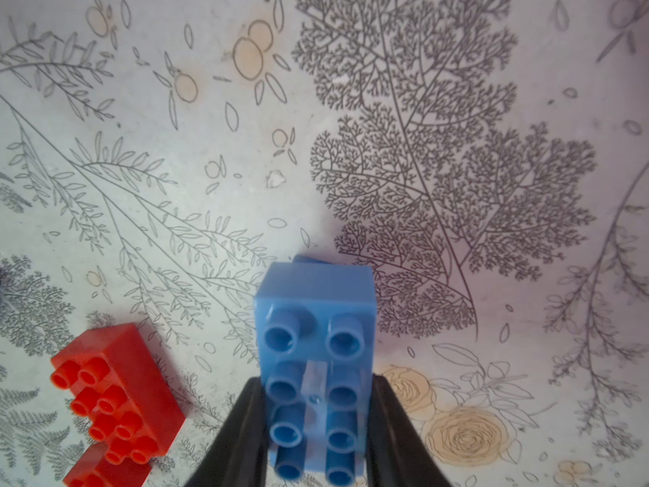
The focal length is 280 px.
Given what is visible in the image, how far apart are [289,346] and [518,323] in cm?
9.3

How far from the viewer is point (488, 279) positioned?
107 mm

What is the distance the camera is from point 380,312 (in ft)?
0.39

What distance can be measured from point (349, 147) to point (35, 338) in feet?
0.62

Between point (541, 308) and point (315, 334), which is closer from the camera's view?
point (315, 334)

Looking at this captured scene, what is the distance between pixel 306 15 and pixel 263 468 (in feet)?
0.41

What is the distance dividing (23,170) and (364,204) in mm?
139

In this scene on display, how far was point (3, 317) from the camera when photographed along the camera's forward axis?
0.14 metres

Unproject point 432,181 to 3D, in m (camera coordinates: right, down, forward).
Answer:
(0.036, -0.020, 0.096)

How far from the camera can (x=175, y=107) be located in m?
0.10

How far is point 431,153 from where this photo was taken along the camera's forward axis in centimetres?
9.3

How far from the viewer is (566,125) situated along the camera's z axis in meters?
0.09

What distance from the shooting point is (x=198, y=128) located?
0.318 feet

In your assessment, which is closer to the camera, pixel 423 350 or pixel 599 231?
pixel 599 231

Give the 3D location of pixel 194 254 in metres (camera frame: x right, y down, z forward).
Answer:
(-0.055, 0.004, 0.116)

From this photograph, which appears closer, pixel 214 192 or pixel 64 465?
pixel 214 192

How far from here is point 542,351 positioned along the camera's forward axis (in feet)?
0.38

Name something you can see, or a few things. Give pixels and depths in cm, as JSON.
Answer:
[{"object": "held blue brick", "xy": [315, 320], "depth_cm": 7.5}]
